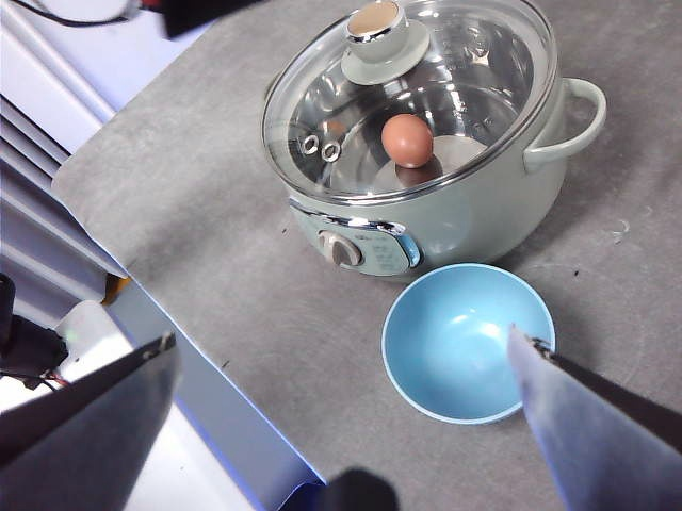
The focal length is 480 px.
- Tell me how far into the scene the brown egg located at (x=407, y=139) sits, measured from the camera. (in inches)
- Estimated at 16.6 inches.
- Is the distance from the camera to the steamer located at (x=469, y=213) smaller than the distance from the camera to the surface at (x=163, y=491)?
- yes
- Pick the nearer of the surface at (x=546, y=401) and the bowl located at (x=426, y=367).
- The surface at (x=546, y=401) is closer to the camera.
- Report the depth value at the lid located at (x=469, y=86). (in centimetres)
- Roughly 44.9 centimetres.
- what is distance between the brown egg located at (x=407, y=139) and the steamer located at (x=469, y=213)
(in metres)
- About 0.113 metres apart.
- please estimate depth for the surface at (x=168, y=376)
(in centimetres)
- Its depth is about 12.1 centimetres.
